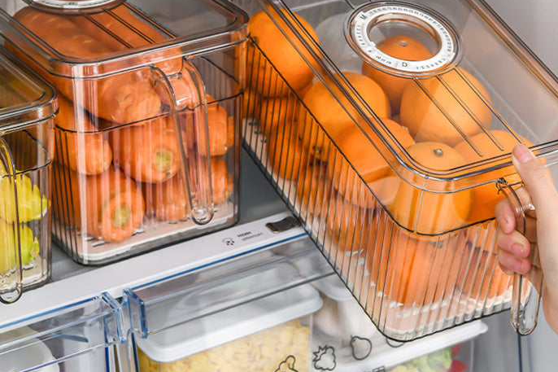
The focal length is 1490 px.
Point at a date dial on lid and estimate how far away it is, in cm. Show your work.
Position in the image: (408, 27)
Endpoints: (347, 24), (459, 53)
Span in pixels = √((459 - 347)² + (53 - 24)²) = 116 px
True span ≈ 8.4 cm
Depth = focal length × true span / span in pixels = 1490 × 8.4 / 116 = 107.9 cm
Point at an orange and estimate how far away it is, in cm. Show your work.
Position in the image: (418, 266)
Endpoints: (370, 269), (466, 262)
Span in pixels = √((466 - 370)² + (269 - 262)²) = 96 px
True span ≈ 6.6 cm
Depth = focal length × true span / span in pixels = 1490 × 6.6 / 96 = 102.4 cm
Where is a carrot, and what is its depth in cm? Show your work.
Position in the image: (86, 50)
Endpoints: (15, 15), (150, 116)
Span in pixels = √((150 - 15)² + (116 - 15)²) = 169 px
True span ≈ 11.5 cm
Depth = focal length × true span / span in pixels = 1490 × 11.5 / 169 = 101.4 cm
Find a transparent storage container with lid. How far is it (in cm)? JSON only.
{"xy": [395, 115], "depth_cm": 103.7}
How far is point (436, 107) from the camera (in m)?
1.028
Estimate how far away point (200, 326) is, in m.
1.083
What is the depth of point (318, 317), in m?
1.136
